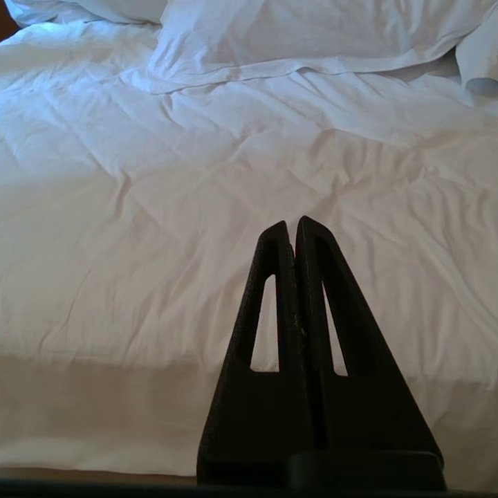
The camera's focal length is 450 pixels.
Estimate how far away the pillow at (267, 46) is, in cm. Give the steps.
True span ≈ 62.3 cm
Edge pixels: (157, 46), (453, 46)
Span in pixels = 453 - 157 = 296 px
Depth = focal length × true span / span in pixels = 450 × 62.3 / 296 = 94.7 cm
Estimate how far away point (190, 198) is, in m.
0.650
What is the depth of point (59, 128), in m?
0.802
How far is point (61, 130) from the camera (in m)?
0.798
